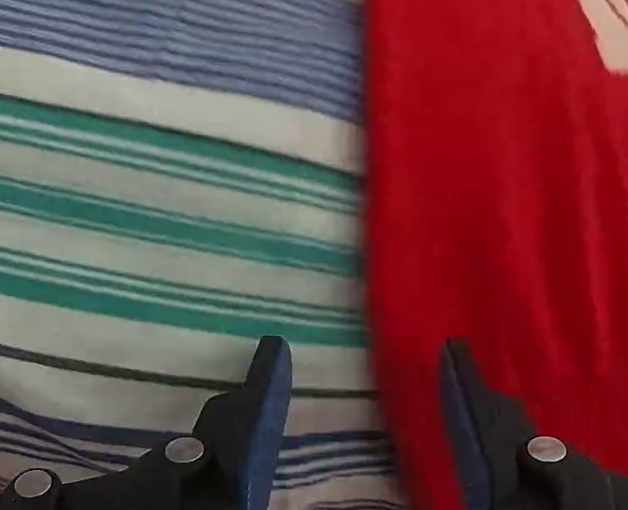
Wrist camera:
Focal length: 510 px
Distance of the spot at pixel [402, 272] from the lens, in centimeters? Somewhere near 13.1 centimeters.
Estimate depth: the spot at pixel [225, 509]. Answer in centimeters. 7.1 centimeters, roughly.
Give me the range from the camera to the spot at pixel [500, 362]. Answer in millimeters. Depth: 136 millimeters.
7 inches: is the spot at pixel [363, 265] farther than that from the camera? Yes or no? no
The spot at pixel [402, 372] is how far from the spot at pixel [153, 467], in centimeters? The distance is about 7.2 centimeters.
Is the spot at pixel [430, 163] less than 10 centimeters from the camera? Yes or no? no
